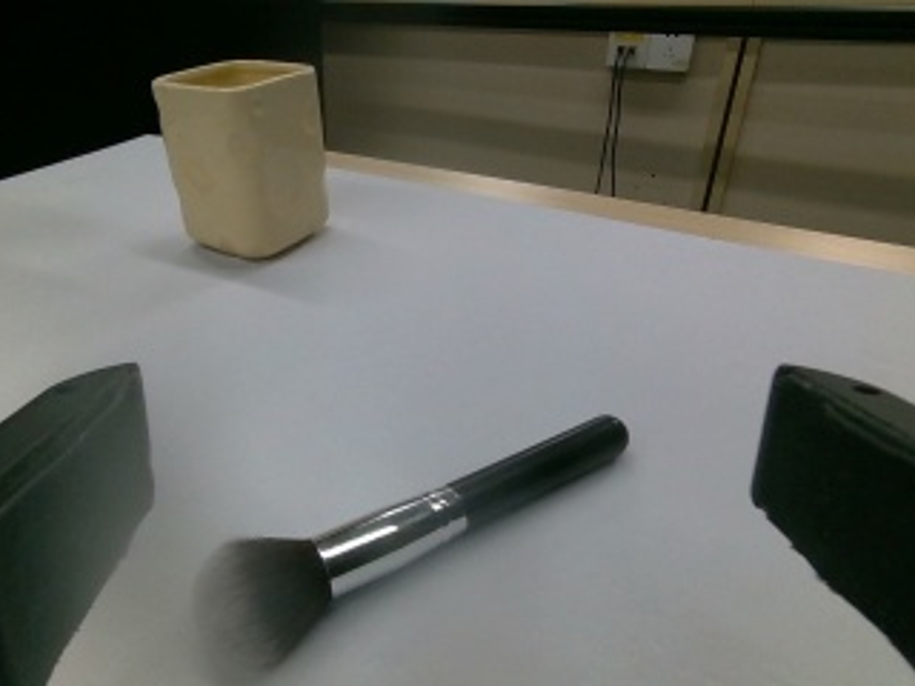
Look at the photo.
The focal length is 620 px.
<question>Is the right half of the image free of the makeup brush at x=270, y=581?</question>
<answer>yes</answer>
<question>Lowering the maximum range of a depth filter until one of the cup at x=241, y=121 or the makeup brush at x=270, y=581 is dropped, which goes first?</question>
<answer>the cup</answer>
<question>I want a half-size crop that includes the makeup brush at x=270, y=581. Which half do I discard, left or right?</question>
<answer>right</answer>
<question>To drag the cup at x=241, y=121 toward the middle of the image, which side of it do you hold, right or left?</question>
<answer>right</answer>
